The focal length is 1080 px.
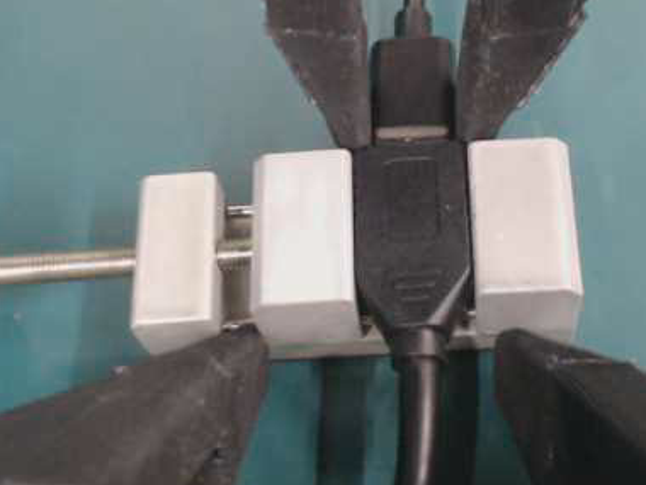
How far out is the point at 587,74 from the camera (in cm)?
18.8

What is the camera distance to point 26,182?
196 millimetres

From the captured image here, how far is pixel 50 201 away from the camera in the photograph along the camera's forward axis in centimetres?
19.4

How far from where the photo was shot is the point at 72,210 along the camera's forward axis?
19.2 centimetres

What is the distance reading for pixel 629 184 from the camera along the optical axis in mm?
178

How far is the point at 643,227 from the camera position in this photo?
0.571 feet

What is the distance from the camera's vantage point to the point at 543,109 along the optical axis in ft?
0.608

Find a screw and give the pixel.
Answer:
[62,266]

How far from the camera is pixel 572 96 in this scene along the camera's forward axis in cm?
18.6

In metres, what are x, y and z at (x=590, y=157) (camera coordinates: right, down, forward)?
(0.045, -0.014, 0.181)

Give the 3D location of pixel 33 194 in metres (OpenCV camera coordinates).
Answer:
(-0.052, -0.008, 0.195)
